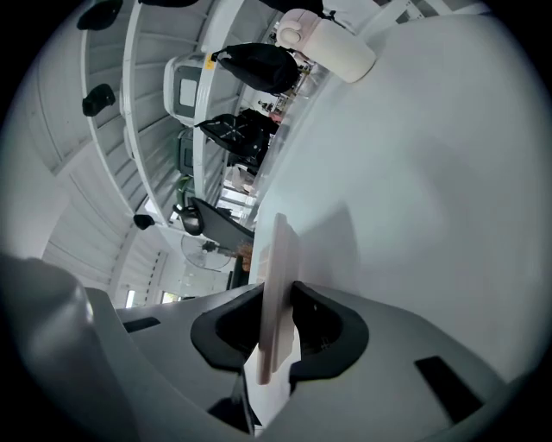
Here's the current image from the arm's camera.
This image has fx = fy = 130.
Input: How far does the camera sit from the point at (165, 226)? Report lengths in meters.
Output: 1.10 m.
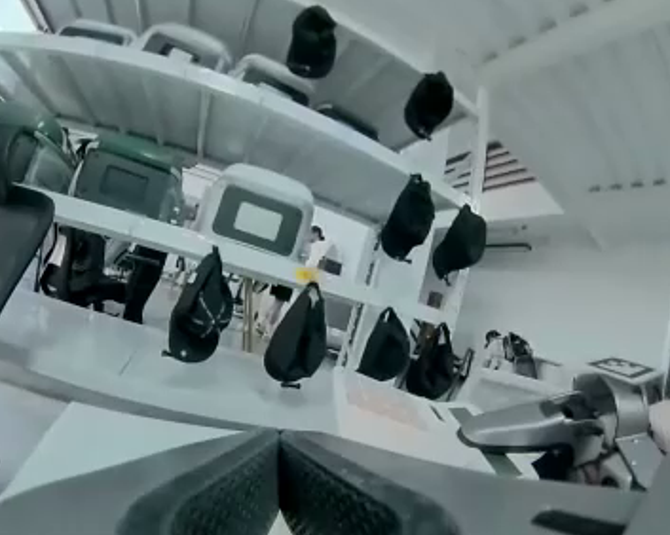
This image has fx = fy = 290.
Input: How far does the camera sit from the point at (388, 154)? Report lengths in meters.
Output: 0.87 m.
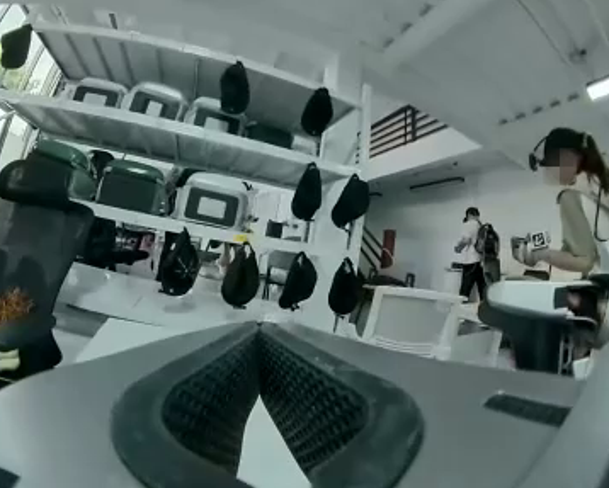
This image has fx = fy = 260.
Input: How far does the camera sit from the point at (157, 158)? Report lengths in meters.
Output: 1.40 m.
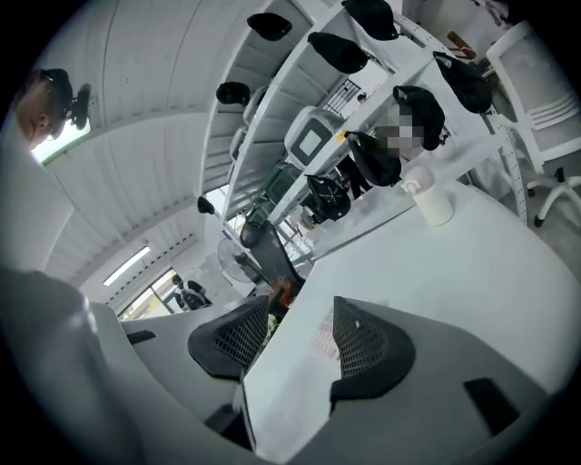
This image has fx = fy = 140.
Input: How far does the camera sit from the point at (317, 286)? Report lengths in meters.
Output: 0.48 m.
